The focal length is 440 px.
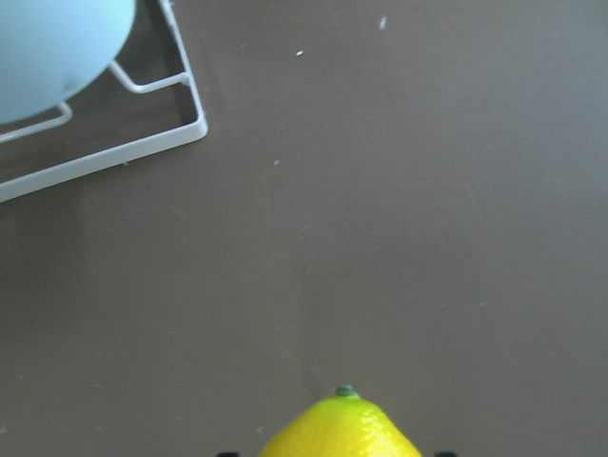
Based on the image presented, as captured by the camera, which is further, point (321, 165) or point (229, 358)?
point (321, 165)

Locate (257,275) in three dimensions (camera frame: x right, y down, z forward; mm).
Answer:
(-22, 22, 205)

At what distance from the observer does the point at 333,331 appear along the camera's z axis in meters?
0.200

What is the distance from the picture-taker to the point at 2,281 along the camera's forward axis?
0.202m

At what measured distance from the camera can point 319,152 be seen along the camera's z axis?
0.717ft

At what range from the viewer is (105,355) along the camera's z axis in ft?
0.643

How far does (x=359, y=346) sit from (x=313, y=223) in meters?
0.060

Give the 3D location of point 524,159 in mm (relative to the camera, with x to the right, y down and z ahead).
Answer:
(110, -34, 220)

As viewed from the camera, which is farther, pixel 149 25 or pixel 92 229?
pixel 149 25

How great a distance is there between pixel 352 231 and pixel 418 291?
41mm

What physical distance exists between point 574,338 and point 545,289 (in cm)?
2.5

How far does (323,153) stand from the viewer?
0.219 metres

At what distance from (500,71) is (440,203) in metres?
0.080

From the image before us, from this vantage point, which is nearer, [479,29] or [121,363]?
[121,363]

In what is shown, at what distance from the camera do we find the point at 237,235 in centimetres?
20.9

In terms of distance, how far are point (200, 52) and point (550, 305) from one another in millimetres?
212

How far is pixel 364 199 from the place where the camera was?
8.43 inches

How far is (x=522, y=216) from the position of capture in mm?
214

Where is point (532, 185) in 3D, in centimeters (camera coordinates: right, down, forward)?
(11.2, -2.1, 21.7)

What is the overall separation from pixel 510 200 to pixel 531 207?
0.035ft

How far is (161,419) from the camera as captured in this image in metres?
0.191
